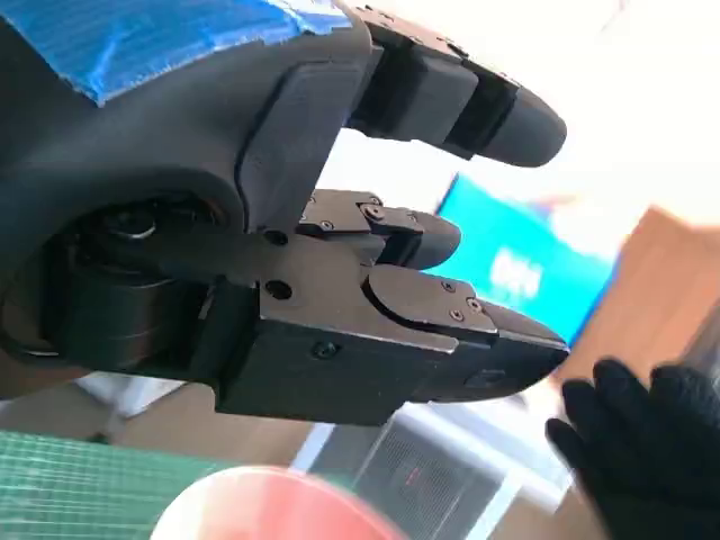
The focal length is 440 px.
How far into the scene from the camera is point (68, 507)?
0.32m

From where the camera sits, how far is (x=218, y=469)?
1.487 feet

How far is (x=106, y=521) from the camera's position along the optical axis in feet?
1.08

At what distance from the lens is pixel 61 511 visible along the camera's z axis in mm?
317

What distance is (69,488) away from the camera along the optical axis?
33.7 cm

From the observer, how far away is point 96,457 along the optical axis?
37.9 cm

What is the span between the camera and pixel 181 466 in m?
0.43
